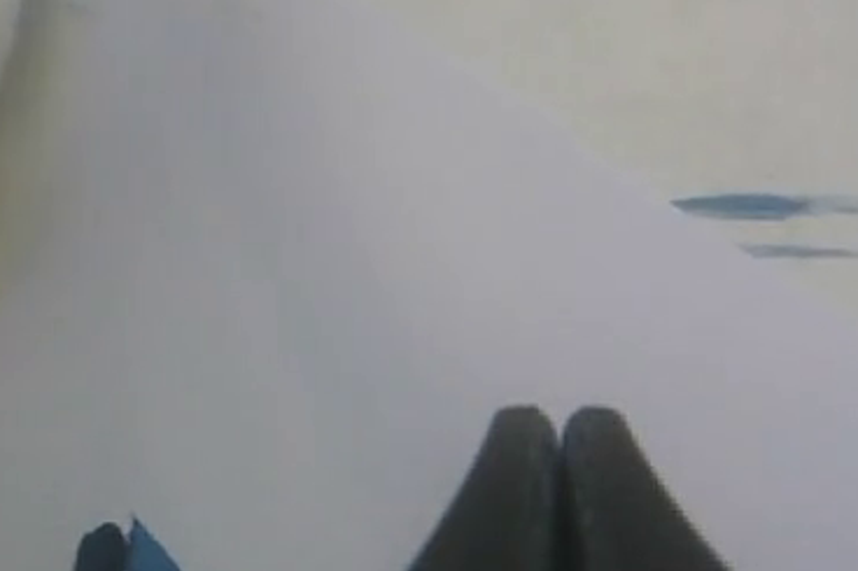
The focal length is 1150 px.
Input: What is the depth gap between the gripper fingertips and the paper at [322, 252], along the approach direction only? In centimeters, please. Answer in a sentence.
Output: Projected onto the approach axis, the distance from the fingertips to the paper at [322, 252] comes to 7.7 centimeters.
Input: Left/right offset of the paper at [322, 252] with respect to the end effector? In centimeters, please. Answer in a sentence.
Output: The lateral offset of the paper at [322, 252] from the gripper fingertips is 3.7 centimeters left.
